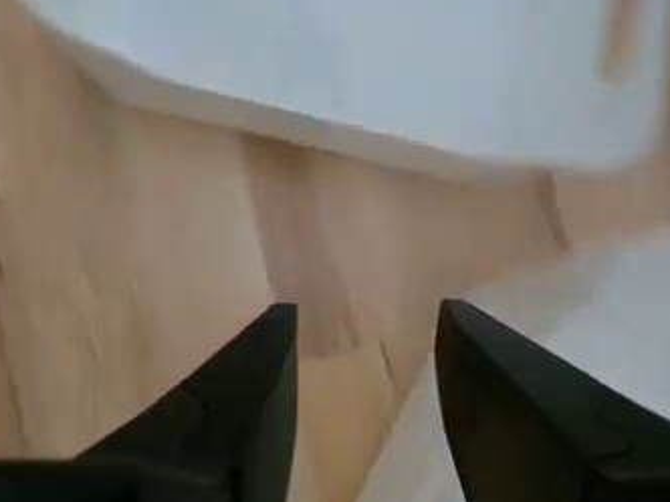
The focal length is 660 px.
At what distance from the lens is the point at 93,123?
24.7 cm

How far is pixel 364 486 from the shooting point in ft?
0.89

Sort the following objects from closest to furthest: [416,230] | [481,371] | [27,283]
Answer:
[481,371]
[27,283]
[416,230]

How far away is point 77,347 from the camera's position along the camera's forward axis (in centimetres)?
24.2

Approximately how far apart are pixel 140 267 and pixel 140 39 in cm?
9.2

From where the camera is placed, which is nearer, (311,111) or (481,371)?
(481,371)

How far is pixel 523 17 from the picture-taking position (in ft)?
1.00

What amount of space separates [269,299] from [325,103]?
0.281 feet

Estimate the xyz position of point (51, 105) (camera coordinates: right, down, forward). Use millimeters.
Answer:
(-110, -56, 243)

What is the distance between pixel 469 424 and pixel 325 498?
19.0 cm

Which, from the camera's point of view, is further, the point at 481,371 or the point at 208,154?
the point at 208,154

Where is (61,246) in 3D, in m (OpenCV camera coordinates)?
(-0.104, -0.002, 0.242)

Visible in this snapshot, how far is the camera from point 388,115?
28.2cm

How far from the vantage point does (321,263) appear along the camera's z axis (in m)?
0.27

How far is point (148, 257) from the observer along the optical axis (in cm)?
25.1

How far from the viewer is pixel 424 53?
0.29m

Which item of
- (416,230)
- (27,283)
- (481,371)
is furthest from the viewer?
(416,230)

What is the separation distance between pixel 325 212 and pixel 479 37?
110 millimetres

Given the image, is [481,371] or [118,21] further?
[118,21]

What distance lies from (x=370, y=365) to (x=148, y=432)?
0.710 feet

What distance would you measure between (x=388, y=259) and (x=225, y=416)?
21.6cm

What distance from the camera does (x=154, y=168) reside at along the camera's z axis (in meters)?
0.25

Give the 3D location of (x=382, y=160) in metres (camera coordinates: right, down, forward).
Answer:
(0.020, -0.039, 0.279)
